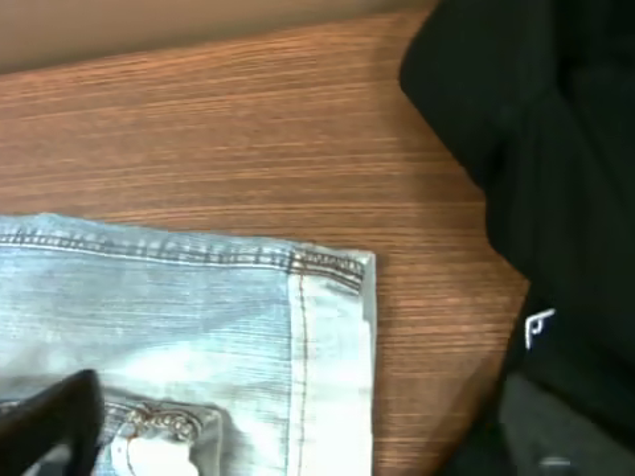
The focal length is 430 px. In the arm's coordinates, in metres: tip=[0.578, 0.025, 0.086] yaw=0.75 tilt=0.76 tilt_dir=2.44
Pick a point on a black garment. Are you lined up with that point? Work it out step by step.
Black garment: at (609, 172)
Going straight down, the gripper lands at: (336, 387)
Offset right in the image ≈ 0.101 m
Offset up in the image ≈ 0.074 m
Image right, in the arm's axes = (cos(yaw), sin(yaw)) = (cos(0.75), sin(0.75)) = (0.732, 0.682)
Image up, in the arm's axes = (-sin(yaw), cos(yaw)) = (-0.682, 0.732)
Move = offset right × image right + offset up × image up = 0.101 × (0.732, 0.682) + 0.074 × (-0.682, 0.732) = (0.023, 0.123) m
New position = tip + move = (0.578, 0.025) + (0.023, 0.123) = (0.601, 0.148) m
Length of the move = √(0.023² + 0.123²) = 0.125 m
Lined up (within 0.02 m)? 0.125 ≥ 0.02, so no
